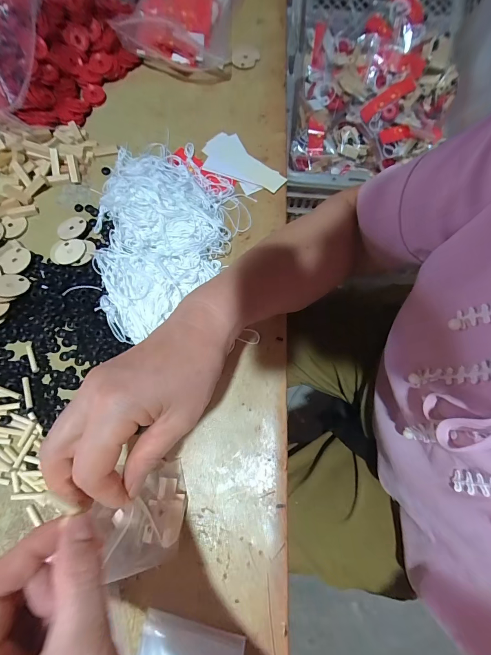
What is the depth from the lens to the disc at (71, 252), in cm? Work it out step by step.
Edges: (52, 252), (85, 252)
Physical span parallel to the image plane: about 3.6 cm
Apparent span = 85 - 52 = 33 px
Focal length: about 320 px
Distance from the camera = focal length * physical span / apparent span = 320 * 3.6 / 33 = 34.9 cm
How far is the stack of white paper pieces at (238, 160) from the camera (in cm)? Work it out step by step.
Edges: (202, 149), (286, 178)
Physical span parallel to the image plane: about 10.7 cm
Apparent span = sqrt((286 - 202)^2 + (178 - 149)^2) = 89 px
Distance from the camera = focal length * physical span / apparent span = 320 * 10.7 / 89 = 38.5 cm
